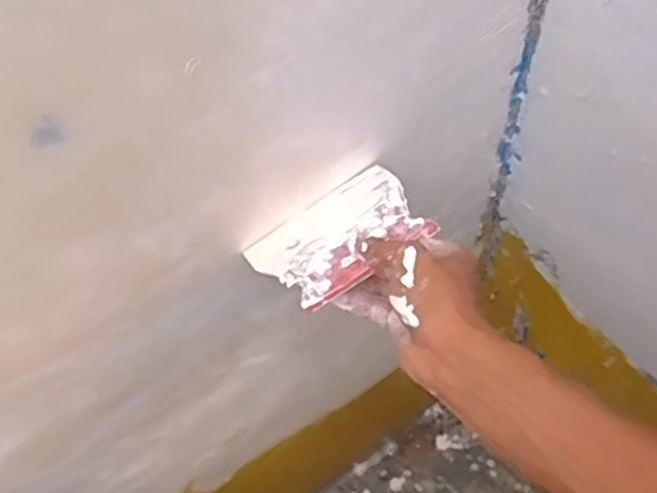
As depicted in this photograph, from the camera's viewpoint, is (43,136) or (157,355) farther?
(157,355)

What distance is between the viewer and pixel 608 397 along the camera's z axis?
33.60 inches

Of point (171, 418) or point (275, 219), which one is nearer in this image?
point (275, 219)

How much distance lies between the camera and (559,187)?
701 millimetres

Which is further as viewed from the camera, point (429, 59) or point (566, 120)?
point (566, 120)

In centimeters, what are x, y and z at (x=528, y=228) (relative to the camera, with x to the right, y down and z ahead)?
(22.4, -2.0, 81.7)

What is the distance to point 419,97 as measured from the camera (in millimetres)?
573

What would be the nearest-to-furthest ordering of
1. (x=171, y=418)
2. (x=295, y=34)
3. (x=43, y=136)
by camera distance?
(x=43, y=136) → (x=295, y=34) → (x=171, y=418)

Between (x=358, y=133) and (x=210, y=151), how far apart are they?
13.6cm

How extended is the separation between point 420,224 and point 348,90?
0.104 metres

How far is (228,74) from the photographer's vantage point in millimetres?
413

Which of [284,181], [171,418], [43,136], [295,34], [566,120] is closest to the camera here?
[43,136]

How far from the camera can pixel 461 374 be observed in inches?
16.73

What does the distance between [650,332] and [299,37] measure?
1.604 feet

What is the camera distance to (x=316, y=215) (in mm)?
568

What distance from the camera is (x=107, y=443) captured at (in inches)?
28.27

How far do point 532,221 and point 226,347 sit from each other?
0.356m

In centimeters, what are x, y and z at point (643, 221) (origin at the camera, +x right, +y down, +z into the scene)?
(26.7, -2.1, 61.4)

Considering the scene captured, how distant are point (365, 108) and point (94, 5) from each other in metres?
0.242

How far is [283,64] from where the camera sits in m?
0.435

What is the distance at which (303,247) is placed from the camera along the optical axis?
1.768 ft

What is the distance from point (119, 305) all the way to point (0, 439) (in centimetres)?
14.6

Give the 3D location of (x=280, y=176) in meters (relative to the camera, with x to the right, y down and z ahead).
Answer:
(-0.034, -0.050, 0.531)
